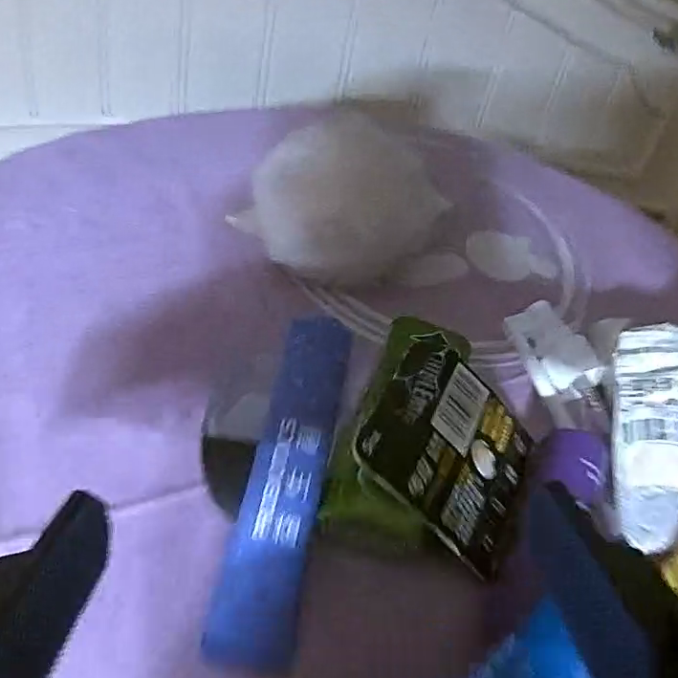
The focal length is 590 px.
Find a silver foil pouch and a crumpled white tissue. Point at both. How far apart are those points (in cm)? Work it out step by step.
Silver foil pouch: at (676, 436), depth ≈ 17.8 cm
Crumpled white tissue: at (337, 211), depth ≈ 19.7 cm
Gap across the image ≈ 14.3 cm
Depth gap = 19.7 - 17.8 = 1.9 cm
Distance = sqrt(gap across the image^2 + depth gap^2) = sqrt(14.3^2 + 1.9^2) = 14.4 cm
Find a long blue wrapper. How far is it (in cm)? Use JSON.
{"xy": [279, 503], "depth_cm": 14.4}
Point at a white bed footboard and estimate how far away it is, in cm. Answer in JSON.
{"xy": [236, 15], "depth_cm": 80.6}
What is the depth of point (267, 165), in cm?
20.2
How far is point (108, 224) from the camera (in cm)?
22.6
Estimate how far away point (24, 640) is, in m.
0.070
